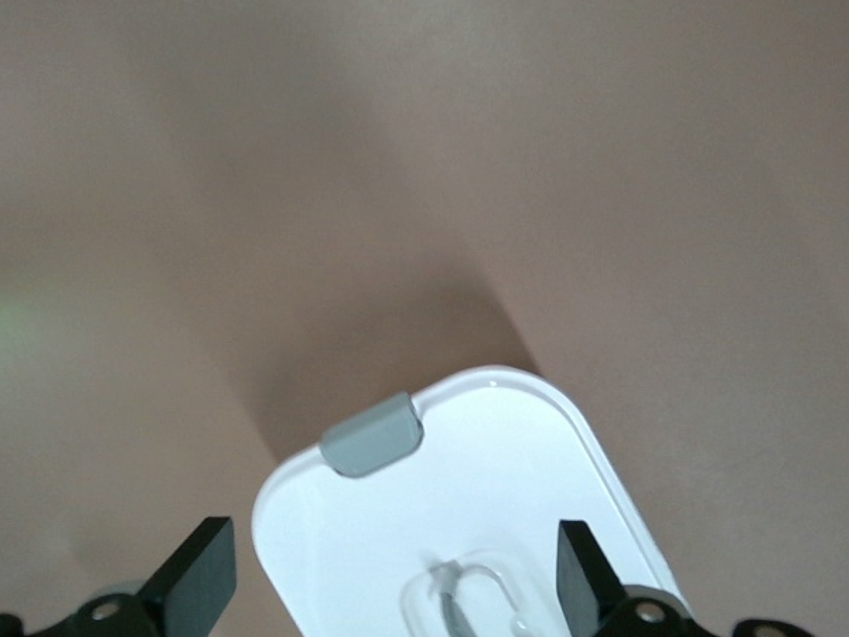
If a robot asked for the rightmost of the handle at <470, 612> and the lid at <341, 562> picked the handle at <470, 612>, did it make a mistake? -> no
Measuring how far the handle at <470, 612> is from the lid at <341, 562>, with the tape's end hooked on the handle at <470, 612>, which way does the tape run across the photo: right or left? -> left
